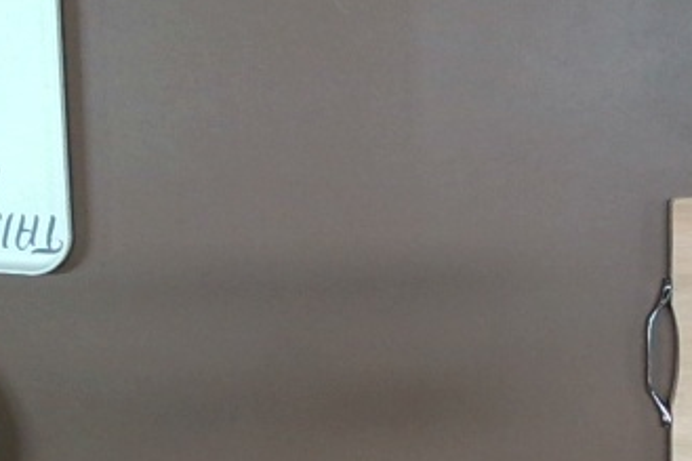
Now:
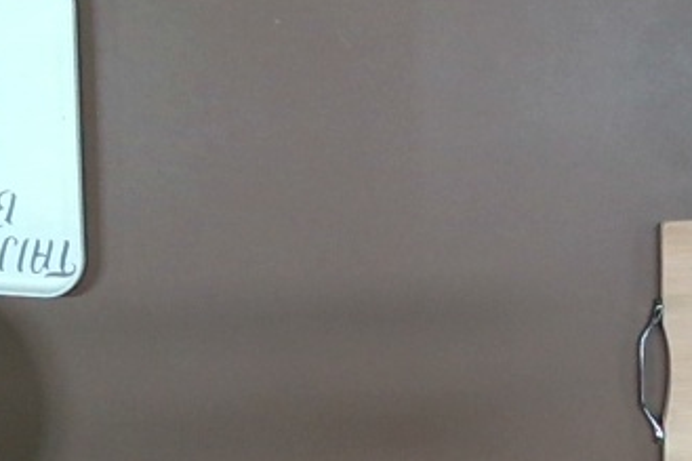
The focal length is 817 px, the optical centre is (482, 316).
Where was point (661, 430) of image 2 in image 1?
[669, 414]
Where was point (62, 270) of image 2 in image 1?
[48, 246]
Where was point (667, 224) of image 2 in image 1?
[678, 200]
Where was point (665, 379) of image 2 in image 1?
[674, 362]
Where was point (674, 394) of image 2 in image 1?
[682, 377]
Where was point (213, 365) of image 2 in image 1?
[206, 345]
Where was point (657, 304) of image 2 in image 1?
[666, 283]
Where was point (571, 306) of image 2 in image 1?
[576, 285]
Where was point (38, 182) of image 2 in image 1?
[22, 154]
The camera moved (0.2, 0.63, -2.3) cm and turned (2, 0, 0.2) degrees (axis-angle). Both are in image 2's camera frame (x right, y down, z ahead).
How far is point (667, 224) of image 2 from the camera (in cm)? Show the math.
Match in image 1: (678, 200)
Lens distortion: small
With the camera's turn undone = (678, 200) rotated by (-2, 0, -0.2) degrees = (677, 228)
Shift in x = 677 - 667 = 10 px
Pixels from centre = 677 - 482 = 195 px
Depth = (focal length × move right - pixels from centre × move ahead) / shift = (817 × 0.2 - 195 × (-2.3)) / 10 = (163.4 - (-448.5)) / 10 = 611.9 / 10 = 61.2 cm
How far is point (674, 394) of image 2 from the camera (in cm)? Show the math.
Match in image 1: (682, 377)
Lens distortion: small
With the camera's turn undone = (682, 377) rotated by (-2, 0, -0.2) degrees = (683, 405)
Shift in y = 405 - 394 = 11 px
Pixels from centre = 405 - 316 = 89 px
Depth = (focal length × move down - pixels from centre × move ahead) / shift = (817 × 0.63 - 89 × (-2.3)) / 11 = (514.71 - (-204.7)) / 11 = 719.41 / 11 = 65.4 cm
